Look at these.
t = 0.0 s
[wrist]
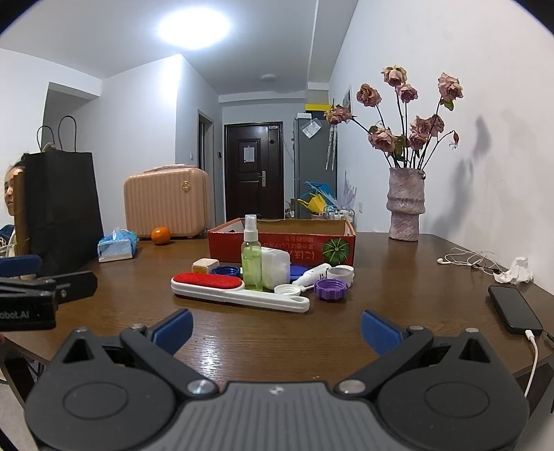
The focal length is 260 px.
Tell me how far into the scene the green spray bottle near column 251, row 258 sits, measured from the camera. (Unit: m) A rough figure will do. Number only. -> 0.4
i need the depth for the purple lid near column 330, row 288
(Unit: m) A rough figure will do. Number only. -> 0.4
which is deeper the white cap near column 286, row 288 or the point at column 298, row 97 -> point at column 298, row 97
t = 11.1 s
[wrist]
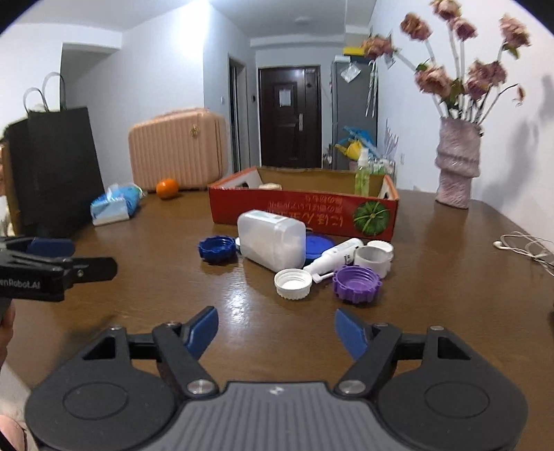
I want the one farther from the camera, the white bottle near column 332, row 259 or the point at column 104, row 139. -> point at column 104, row 139
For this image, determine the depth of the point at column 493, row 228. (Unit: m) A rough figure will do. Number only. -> 0.4
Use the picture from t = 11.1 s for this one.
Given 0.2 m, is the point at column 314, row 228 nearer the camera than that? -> No.
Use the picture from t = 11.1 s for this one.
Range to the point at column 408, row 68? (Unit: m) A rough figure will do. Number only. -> 1.4
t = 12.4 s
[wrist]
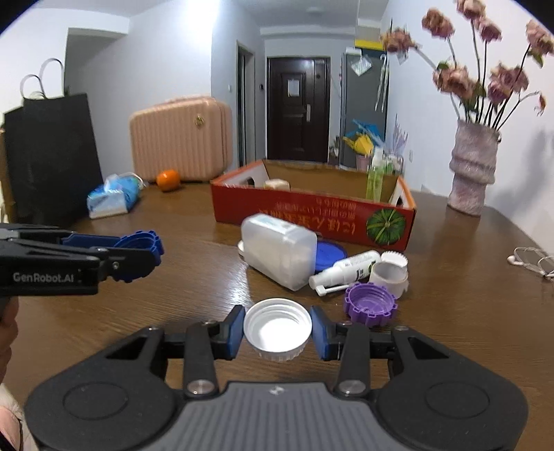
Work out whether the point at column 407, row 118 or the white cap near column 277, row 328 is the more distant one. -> point at column 407, row 118
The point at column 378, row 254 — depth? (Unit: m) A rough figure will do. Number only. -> 0.3
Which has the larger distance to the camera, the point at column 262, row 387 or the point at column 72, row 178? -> point at column 72, row 178
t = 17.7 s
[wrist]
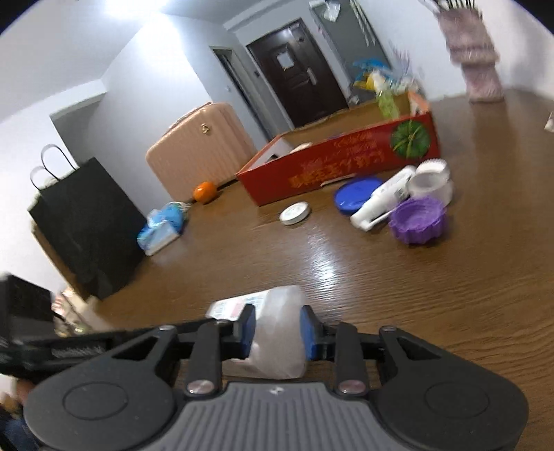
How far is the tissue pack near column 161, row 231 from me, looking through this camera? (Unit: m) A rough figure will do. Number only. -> 0.6
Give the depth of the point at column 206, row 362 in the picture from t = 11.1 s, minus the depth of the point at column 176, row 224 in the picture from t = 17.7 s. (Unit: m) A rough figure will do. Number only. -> -0.4
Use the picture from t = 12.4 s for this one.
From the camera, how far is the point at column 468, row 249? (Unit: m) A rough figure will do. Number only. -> 0.4
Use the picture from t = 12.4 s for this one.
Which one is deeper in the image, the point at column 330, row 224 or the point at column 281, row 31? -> point at column 281, row 31
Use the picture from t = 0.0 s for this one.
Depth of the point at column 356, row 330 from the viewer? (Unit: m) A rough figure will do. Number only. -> 0.3
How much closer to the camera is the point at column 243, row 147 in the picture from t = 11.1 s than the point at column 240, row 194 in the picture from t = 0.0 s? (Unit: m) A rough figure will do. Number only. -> 1.0
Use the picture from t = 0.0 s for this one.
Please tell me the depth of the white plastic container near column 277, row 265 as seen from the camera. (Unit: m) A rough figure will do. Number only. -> 0.4
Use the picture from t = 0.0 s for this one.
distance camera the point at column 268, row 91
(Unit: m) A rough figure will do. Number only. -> 4.3
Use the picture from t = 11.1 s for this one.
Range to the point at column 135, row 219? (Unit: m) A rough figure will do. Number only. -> 0.5
